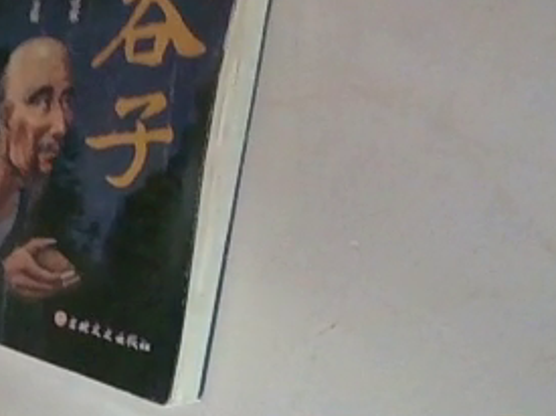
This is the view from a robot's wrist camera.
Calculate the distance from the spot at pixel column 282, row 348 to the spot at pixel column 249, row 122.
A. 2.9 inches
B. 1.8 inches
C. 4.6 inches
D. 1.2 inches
A. 2.9 inches

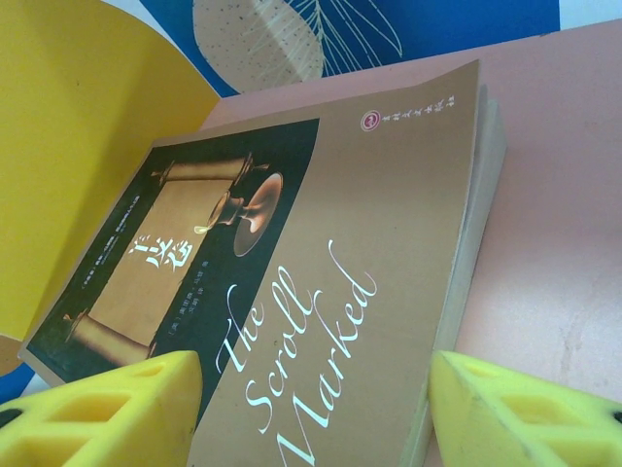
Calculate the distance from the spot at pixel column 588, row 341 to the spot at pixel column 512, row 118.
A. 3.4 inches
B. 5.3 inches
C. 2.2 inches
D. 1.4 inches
A. 3.4 inches

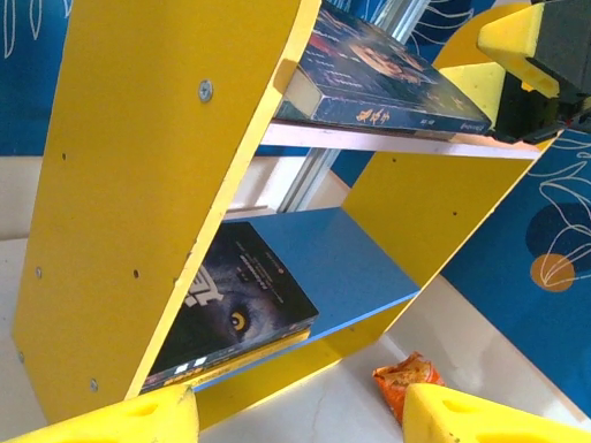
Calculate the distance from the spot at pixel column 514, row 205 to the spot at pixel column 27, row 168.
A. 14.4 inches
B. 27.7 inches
B. 27.7 inches

